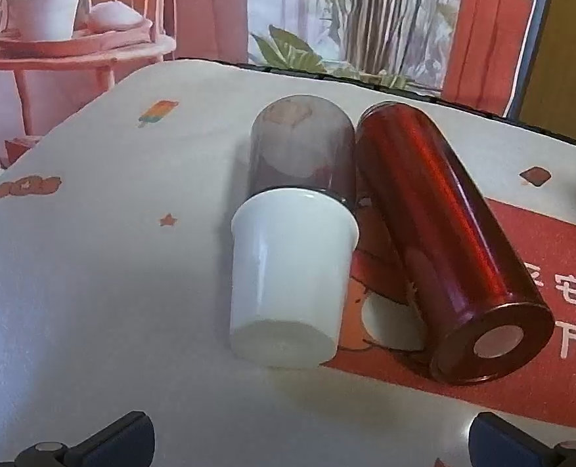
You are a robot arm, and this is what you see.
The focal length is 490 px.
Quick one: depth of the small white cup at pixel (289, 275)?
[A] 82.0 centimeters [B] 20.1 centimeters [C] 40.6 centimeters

[B]

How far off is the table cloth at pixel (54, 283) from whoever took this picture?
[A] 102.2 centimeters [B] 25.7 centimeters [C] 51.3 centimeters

[B]

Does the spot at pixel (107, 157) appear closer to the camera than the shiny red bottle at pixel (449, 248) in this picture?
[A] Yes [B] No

[B]

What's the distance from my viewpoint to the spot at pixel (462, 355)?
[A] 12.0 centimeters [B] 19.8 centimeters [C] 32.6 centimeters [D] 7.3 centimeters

[B]

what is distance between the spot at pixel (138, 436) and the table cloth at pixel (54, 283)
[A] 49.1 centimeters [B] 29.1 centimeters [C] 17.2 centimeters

[C]

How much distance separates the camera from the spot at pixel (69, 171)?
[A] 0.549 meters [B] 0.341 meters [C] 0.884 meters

[B]

